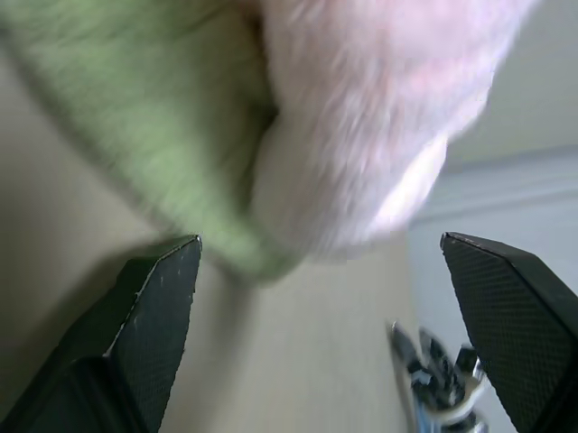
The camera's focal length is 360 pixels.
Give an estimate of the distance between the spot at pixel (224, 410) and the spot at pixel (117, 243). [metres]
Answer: 0.060
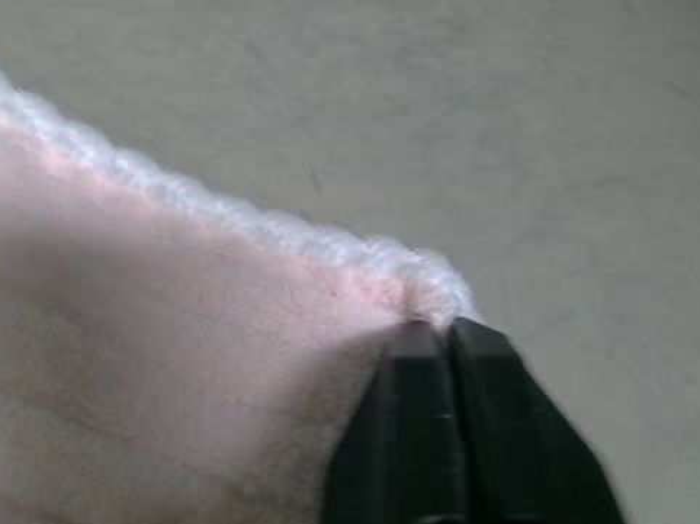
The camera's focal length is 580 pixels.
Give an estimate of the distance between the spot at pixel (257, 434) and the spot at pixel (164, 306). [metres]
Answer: 0.027
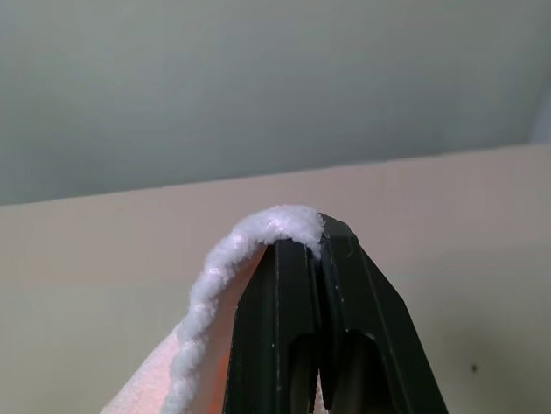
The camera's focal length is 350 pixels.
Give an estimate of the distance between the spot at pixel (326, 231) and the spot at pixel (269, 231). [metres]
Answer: 0.013
